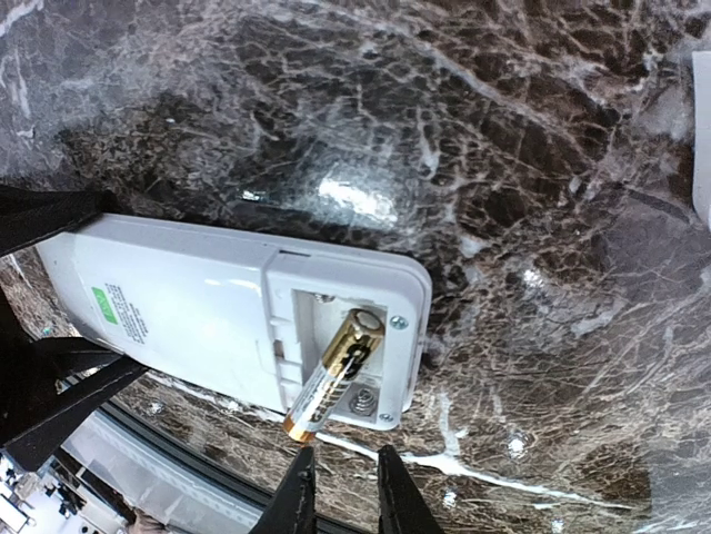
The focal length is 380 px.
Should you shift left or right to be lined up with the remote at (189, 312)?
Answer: left
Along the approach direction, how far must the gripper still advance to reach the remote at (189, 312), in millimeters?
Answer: 19
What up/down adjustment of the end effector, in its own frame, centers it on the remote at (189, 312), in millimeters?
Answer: 35 up
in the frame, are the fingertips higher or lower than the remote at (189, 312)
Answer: lower
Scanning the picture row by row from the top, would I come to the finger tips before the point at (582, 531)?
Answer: yes
